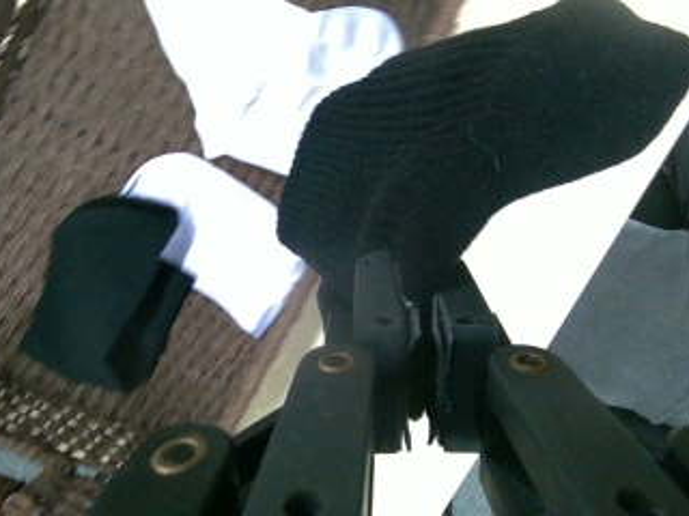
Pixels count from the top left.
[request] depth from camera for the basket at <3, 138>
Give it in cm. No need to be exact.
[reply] 33 cm
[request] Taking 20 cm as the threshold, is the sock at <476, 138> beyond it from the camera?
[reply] no
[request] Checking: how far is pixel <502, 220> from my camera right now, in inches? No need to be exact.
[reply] 14 in
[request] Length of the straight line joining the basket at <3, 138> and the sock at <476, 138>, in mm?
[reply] 349 mm
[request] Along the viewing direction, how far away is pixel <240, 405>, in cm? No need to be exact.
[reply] 36 cm
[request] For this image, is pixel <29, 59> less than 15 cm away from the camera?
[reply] no
